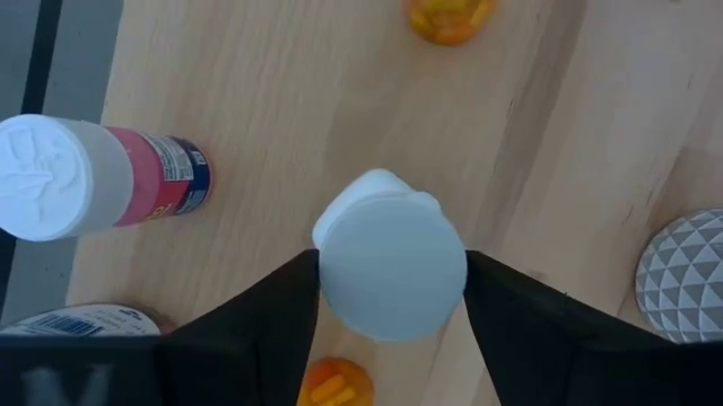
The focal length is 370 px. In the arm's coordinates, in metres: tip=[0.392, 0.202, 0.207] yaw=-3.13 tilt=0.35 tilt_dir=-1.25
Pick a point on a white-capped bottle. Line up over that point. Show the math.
White-capped bottle: at (391, 265)
Where the gripper would land: (397, 270)
Offset right in the image ~ -0.001 m
Offset up in the image ~ 0.004 m
Image right, in the arm's axes = (cos(yaw), sin(yaw)) = (cos(-3.13), sin(-3.13)) = (-1.000, -0.012)
Image up, in the arm's axes = (-sin(yaw), cos(yaw)) = (0.012, -1.000)
Move = offset right * image right + offset up * image up = -0.001 * (-1.000, -0.012) + 0.004 * (0.012, -1.000) = (0.001, -0.004) m
New position = tip + move = (0.392, 0.202) + (0.001, -0.004) = (0.393, 0.198) m
Length of the move = sqrt(0.001**2 + (-0.004)**2) = 0.004 m
Lined up before moving (within 0.02 m)? 0.004 < 0.02, so yes
